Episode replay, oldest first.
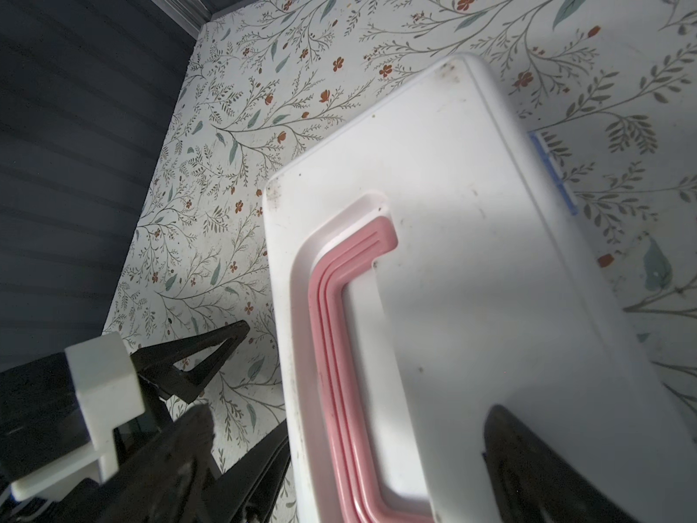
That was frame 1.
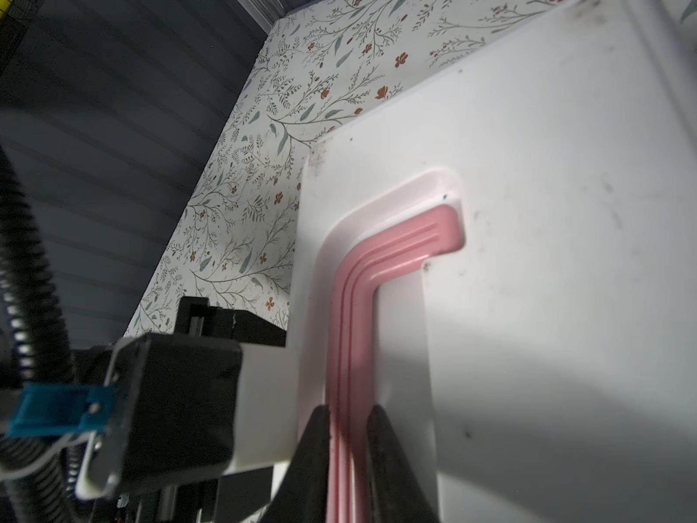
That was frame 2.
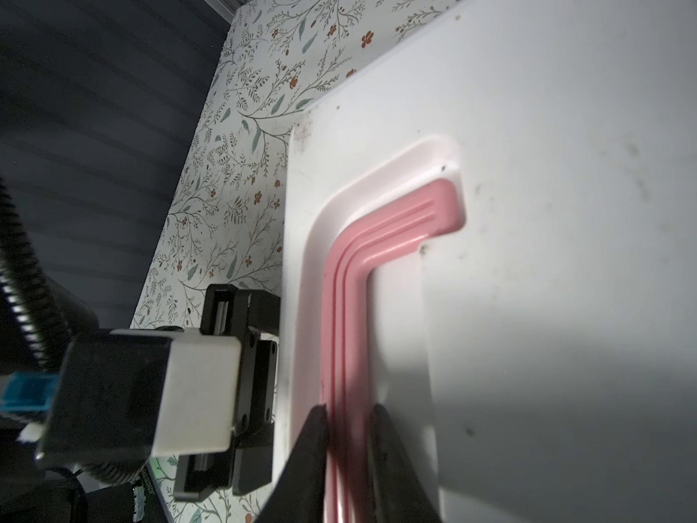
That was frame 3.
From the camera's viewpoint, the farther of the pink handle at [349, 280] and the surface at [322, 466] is the pink handle at [349, 280].
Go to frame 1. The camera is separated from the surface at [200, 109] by 512mm.
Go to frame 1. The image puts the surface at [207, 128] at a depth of 487mm.
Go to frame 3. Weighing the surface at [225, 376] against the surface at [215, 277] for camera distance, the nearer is the surface at [225, 376].
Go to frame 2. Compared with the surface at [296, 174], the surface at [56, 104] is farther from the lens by 74mm.
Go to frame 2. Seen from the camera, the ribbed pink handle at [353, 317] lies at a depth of 107mm.
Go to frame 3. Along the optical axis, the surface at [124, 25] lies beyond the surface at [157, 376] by 412mm.
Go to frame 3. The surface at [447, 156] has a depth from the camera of 90mm.
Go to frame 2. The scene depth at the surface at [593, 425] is 62mm.
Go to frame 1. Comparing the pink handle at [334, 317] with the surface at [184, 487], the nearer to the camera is the surface at [184, 487].
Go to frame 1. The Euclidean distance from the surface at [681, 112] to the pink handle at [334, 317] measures 248mm.
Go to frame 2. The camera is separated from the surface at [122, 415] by 63mm.
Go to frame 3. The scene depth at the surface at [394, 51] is 109mm.
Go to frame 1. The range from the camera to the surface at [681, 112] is 183mm.
